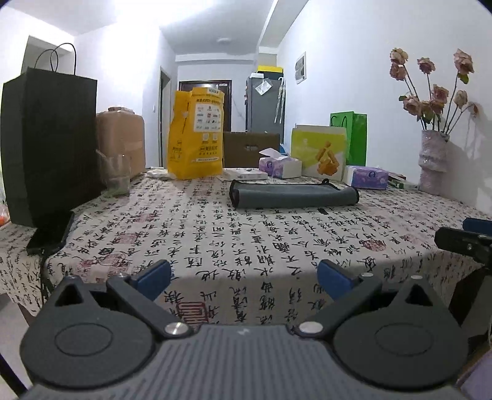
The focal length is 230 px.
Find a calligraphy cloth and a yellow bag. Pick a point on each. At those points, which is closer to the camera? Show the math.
Calligraphy cloth: pixel (214, 239), depth ≈ 32.6 cm
Yellow bag: pixel (196, 134), depth ≈ 70.3 cm
Comparison: 32.6 < 70.3
Answer: calligraphy cloth
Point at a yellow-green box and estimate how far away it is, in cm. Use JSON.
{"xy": [319, 151], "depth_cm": 79.6}
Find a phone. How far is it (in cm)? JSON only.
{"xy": [50, 232], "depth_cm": 28.5}
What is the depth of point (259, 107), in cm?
322.3
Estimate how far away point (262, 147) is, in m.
1.533
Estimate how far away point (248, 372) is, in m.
0.042
